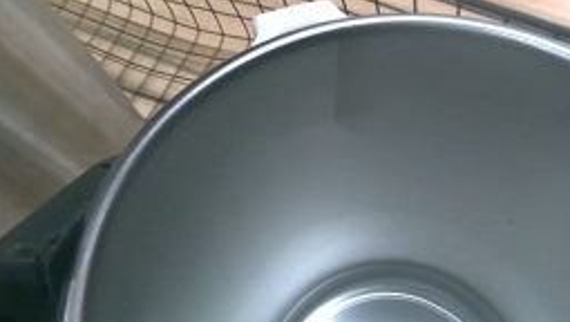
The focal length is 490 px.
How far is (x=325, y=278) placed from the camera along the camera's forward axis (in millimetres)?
104

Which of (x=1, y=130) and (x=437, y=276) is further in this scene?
(x=1, y=130)

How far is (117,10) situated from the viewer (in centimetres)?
25.6

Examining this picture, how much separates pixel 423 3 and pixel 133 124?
0.14 meters

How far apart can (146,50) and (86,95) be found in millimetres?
81

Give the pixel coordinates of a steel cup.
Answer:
[432,242]

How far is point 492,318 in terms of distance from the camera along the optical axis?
9.5cm

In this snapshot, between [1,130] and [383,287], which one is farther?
[1,130]

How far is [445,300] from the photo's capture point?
10.0cm

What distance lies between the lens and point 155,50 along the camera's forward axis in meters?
0.24

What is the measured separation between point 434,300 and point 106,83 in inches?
5.31

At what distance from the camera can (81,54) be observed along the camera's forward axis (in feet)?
0.54

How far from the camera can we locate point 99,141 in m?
0.17

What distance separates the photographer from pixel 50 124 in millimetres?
155

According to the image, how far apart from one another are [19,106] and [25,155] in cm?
1.6

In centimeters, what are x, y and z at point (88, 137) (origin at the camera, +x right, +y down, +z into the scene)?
(-6.4, -0.8, 17.0)

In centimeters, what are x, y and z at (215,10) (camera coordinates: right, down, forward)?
(-3.3, -7.4, 24.2)
